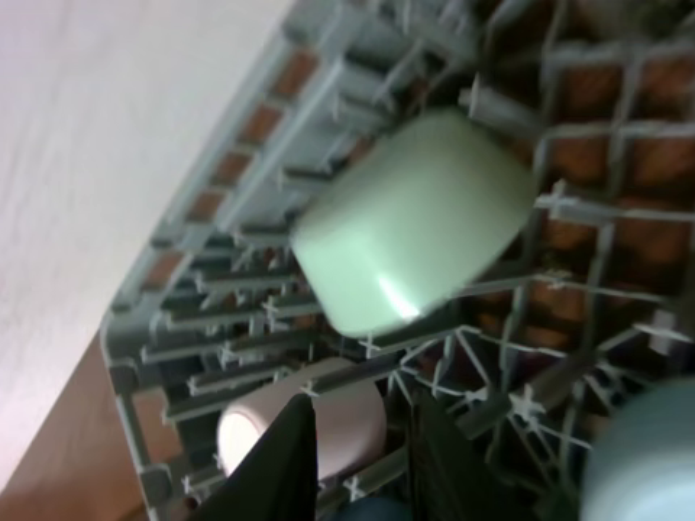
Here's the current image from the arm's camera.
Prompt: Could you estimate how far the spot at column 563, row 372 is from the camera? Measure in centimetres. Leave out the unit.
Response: 20.8

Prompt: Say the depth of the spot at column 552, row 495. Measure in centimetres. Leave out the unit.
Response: 24.1

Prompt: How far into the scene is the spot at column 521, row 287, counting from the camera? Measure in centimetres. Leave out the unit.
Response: 25.4

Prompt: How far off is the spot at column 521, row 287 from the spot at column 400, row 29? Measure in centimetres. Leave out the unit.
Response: 16.6

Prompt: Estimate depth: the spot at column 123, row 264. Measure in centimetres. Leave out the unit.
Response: 57.6

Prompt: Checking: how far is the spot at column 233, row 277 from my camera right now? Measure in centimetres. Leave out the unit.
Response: 33.8

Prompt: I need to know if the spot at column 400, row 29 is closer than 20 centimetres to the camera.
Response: No.

